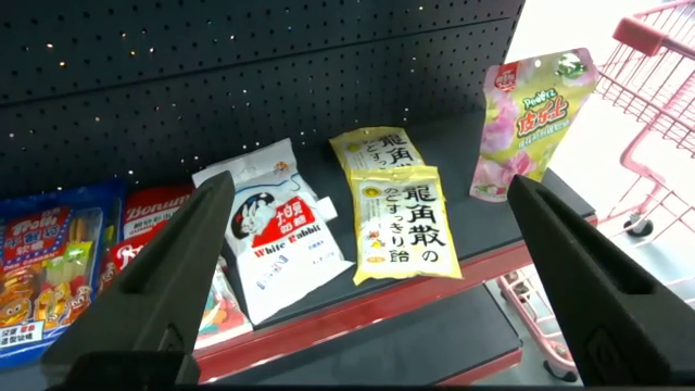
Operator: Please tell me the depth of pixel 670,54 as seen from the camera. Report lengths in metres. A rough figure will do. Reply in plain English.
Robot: Relative to the camera, pixel 670,54 sits at a depth of 0.45 m.
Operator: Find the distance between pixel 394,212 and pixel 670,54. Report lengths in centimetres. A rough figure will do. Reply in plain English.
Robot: The distance from pixel 394,212 to pixel 670,54 is 41 cm.
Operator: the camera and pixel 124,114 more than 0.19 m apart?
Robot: Yes
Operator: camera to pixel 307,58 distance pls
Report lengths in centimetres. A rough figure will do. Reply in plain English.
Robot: The camera is separated from pixel 307,58 by 49 cm.
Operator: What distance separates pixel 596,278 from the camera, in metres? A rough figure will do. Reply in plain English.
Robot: From the lens, pixel 596,278 is about 0.08 m away.
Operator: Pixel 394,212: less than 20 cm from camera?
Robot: No
